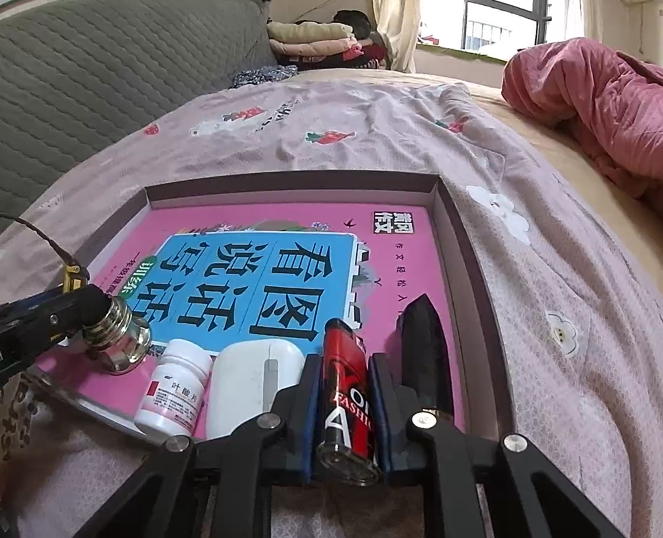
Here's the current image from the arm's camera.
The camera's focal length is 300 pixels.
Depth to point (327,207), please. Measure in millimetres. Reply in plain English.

From the lens, point (327,207) is about 260 mm away.

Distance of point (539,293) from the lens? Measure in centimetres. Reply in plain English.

Point (539,293) appears at a camera distance of 17.5 cm.

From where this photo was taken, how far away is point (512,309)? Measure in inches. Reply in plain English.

In camera coordinates, point (512,309) has a depth of 6.5 in.

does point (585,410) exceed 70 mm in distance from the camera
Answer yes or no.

Yes.

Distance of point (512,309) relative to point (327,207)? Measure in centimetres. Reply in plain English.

The real-world distance between point (327,207) and point (512,309) is approximately 17.1 cm.

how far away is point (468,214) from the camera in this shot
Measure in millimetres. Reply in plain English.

The camera is separated from point (468,214) by 238 mm.

